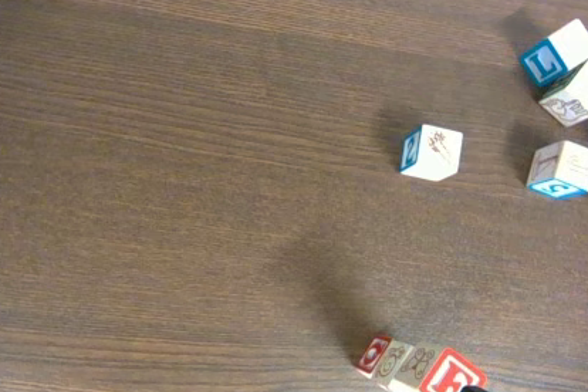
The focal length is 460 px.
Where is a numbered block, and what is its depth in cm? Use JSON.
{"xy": [567, 47], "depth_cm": 34.1}
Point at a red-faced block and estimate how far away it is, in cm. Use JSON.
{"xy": [368, 362], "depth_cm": 32.2}
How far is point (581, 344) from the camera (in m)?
0.35
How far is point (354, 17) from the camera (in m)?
0.36
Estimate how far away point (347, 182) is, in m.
0.35
